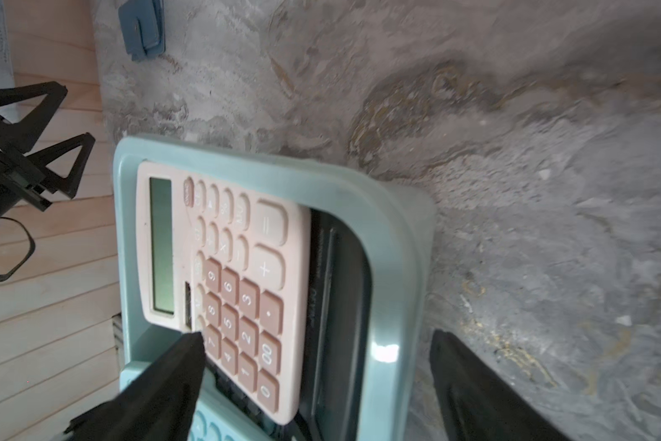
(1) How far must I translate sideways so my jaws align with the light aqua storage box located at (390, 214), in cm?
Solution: 2.0 right
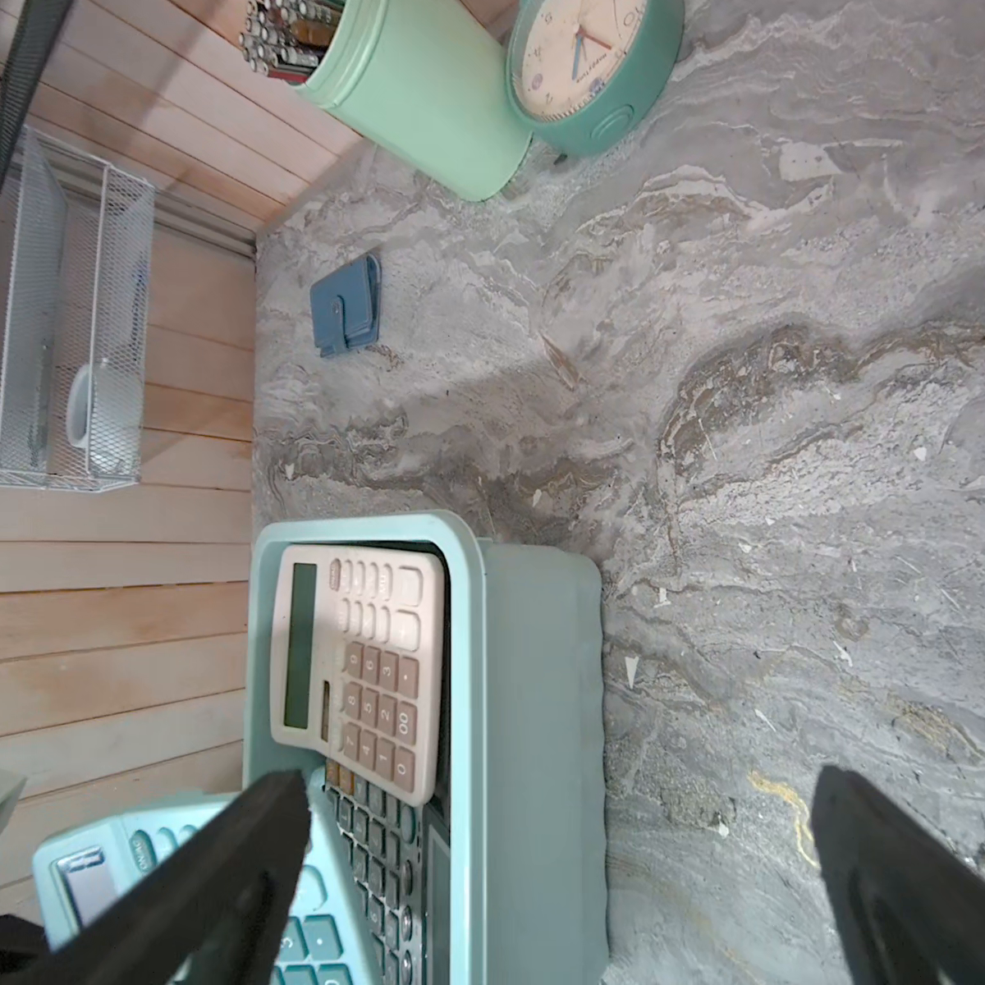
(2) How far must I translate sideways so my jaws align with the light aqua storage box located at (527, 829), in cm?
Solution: 2.0 left
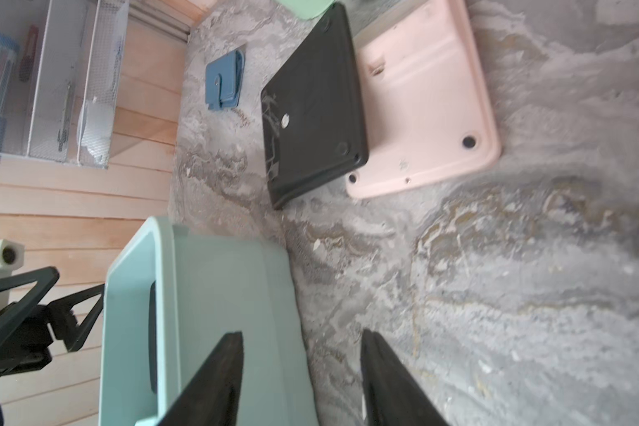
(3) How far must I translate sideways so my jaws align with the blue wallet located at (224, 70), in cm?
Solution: 13.2 left
